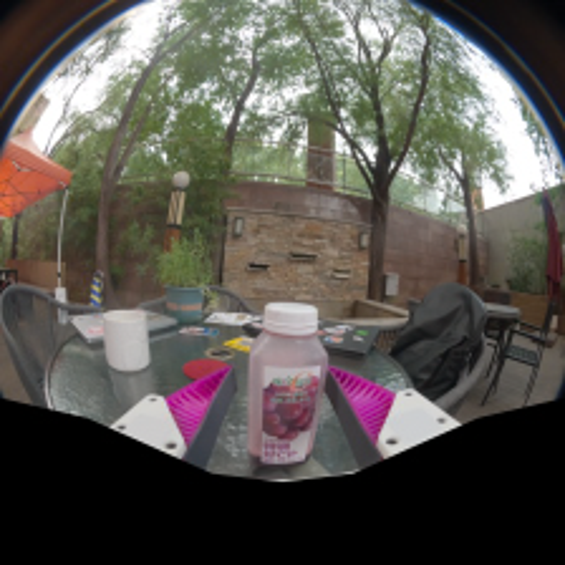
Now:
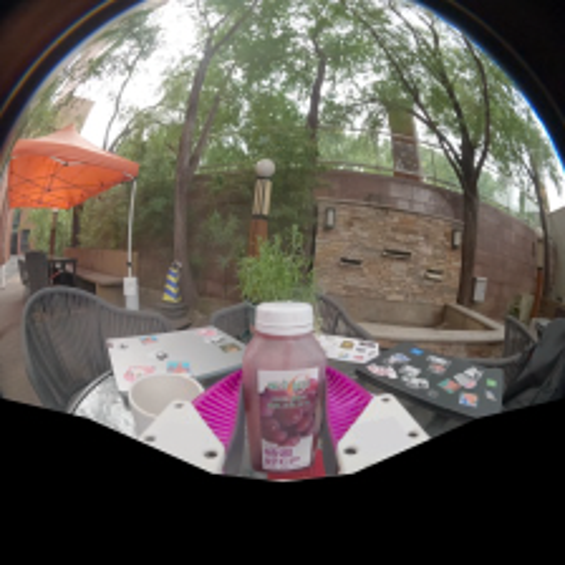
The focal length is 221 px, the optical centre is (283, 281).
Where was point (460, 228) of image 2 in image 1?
[367, 230]
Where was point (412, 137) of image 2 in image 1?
[328, 149]
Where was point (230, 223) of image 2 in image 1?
[147, 232]
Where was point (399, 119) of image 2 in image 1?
[319, 131]
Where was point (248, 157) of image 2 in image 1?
[167, 168]
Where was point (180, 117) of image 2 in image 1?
[111, 124]
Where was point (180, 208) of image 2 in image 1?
[103, 218]
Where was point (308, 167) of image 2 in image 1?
[220, 179]
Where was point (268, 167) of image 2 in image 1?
[183, 179]
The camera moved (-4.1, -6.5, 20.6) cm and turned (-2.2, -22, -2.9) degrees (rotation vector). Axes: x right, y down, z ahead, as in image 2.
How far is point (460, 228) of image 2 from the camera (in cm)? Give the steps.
Same point in image 1: (367, 230)
Lens distortion: too large to triangulate
Estimated depth ~ 250.8 cm
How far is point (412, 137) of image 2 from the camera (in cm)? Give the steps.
Same point in image 1: (328, 149)
Lens distortion: too large to triangulate
Estimated depth ~ 235.4 cm
